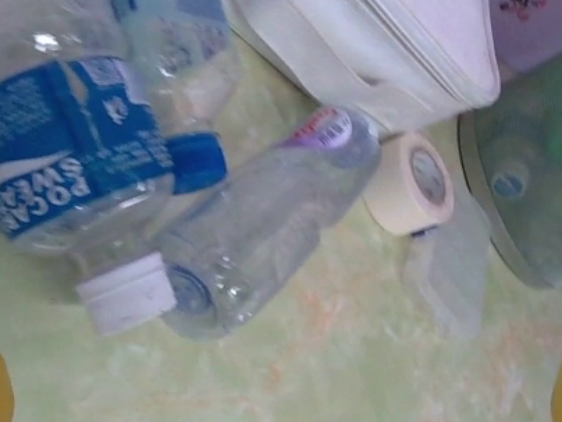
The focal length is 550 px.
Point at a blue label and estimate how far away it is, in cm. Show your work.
Pixel: (66, 134)
Edges: (34, 68), (89, 201)
Apparent size = √((89 − 34)² + (201 − 68)²) = 144 px
Physical size ≈ 4.5 cm
Distance from the camera = focal length × physical size / apparent size = 550 × 4.5 / 144 = 17.2 cm
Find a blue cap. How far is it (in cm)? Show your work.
Pixel: (198, 155)
Edges: (193, 134), (201, 188)
Apparent size = √((201 − 193)² + (188 − 134)²) = 55 px
Physical size ≈ 2.3 cm
Distance from the camera = focal length × physical size / apparent size = 550 × 2.3 / 55 = 23.0 cm
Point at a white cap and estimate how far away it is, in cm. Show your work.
Pixel: (127, 295)
Edges: (89, 313), (167, 279)
Apparent size = √((167 − 89)² + (313 − 279)²) = 85 px
Physical size ≈ 2.8 cm
Distance from the camera = focal length × physical size / apparent size = 550 × 2.8 / 85 = 18.1 cm
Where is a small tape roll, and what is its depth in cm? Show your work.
Pixel: (408, 197)
Edges: (388, 141), (422, 229)
Apparent size = √((422 − 388)² + (229 − 141)²) = 94 px
Physical size ≈ 6.5 cm
Distance from the camera = focal length × physical size / apparent size = 550 × 6.5 / 94 = 38.0 cm
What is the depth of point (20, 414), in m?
0.187
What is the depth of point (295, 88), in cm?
37.0
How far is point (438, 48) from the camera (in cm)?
32.1
